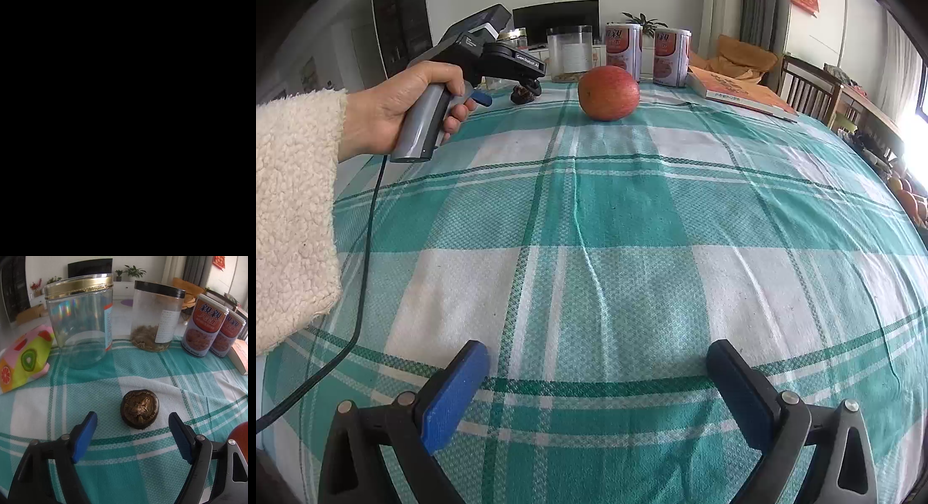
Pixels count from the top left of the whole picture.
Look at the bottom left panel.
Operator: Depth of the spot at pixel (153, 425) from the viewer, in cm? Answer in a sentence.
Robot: Looking through the camera, the spot at pixel (153, 425) is about 12.3 cm away.
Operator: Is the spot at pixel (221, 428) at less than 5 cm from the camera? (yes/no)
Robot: no
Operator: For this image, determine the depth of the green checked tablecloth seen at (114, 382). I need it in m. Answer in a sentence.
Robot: Measured from the camera, the green checked tablecloth seen at (114, 382) is 0.157 m away.
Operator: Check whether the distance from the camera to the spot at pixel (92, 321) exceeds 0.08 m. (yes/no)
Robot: yes
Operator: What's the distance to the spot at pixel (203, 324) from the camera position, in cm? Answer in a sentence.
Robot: The z-distance from the camera to the spot at pixel (203, 324) is 15.3 cm.
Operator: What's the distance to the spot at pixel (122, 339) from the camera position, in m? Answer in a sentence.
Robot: The distance between the lens and the spot at pixel (122, 339) is 0.218 m.
